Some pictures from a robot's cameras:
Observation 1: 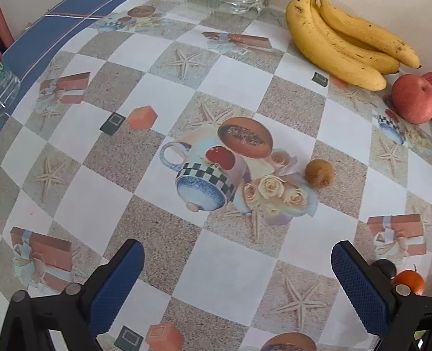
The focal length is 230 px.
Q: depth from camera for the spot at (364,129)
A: approx. 0.216 m
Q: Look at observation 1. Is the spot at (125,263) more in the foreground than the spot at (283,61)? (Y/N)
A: Y
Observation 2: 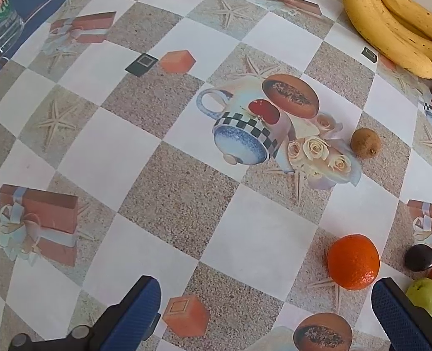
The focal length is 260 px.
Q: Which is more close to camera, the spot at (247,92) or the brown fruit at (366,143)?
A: the brown fruit at (366,143)
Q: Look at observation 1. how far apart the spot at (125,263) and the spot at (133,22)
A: approx. 0.345 m
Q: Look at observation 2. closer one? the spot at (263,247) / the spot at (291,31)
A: the spot at (263,247)
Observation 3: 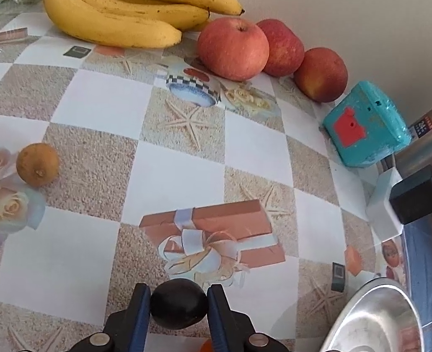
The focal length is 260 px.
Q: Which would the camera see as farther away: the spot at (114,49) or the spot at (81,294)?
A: the spot at (114,49)
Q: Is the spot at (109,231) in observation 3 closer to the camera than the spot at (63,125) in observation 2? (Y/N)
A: Y
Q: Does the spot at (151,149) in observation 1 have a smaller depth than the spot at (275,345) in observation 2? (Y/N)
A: N
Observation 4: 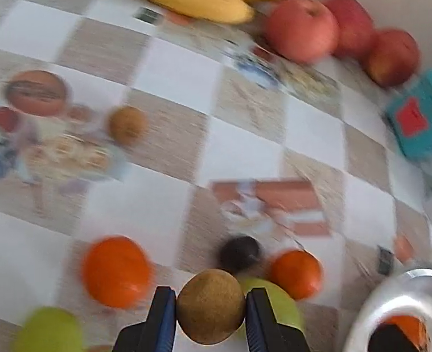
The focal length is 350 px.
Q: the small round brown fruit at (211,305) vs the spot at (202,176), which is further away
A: the spot at (202,176)
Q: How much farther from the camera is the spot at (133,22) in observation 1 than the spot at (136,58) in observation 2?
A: 0.067 m
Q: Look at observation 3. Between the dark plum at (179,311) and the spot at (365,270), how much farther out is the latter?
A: approx. 0.114 m
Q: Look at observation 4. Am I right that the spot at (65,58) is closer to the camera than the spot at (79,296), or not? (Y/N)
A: N
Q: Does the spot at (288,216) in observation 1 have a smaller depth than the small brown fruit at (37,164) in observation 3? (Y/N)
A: N
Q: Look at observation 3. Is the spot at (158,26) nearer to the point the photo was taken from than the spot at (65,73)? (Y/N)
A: N
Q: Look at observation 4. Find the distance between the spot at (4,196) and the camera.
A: approx. 0.191 m
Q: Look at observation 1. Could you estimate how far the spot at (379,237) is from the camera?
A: approx. 0.175 m
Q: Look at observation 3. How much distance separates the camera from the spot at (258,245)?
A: approx. 0.175 m
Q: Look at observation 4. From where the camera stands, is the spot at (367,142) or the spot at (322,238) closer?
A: the spot at (322,238)
